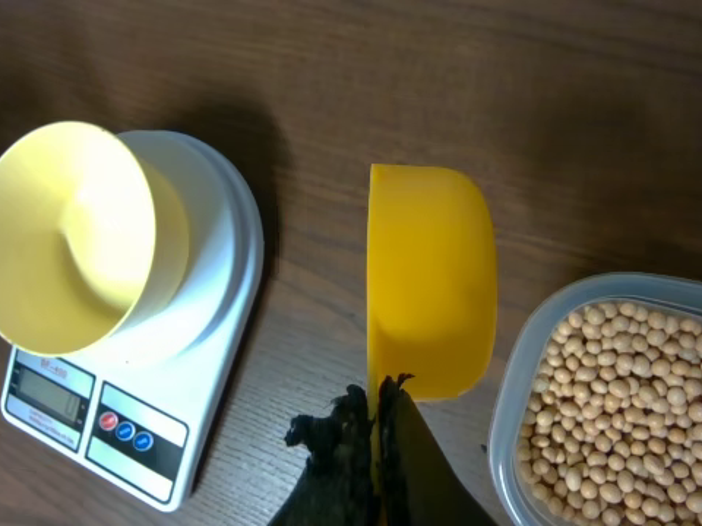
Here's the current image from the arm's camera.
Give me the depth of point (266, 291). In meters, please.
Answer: 0.297 meters
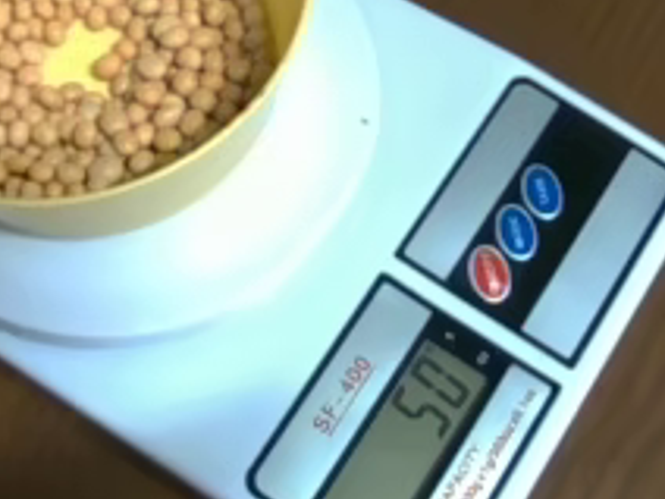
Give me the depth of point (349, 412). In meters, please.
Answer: 0.257 meters
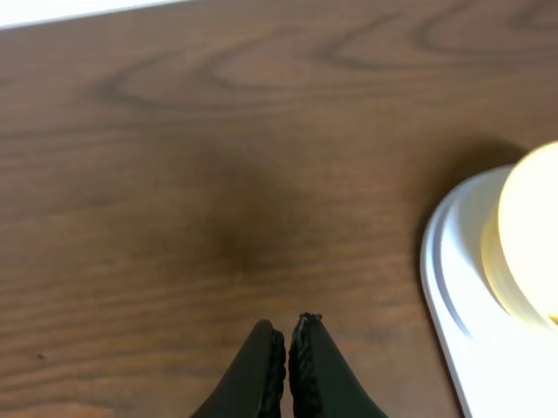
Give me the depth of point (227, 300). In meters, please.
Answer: 0.253 meters
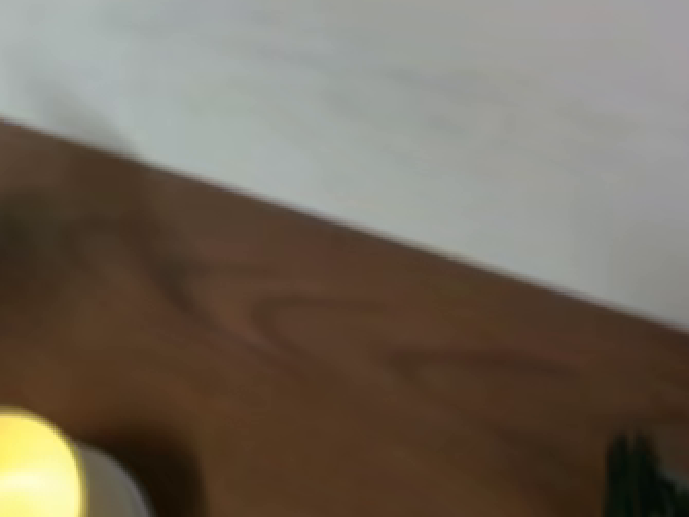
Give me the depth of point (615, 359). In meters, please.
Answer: 0.455 meters
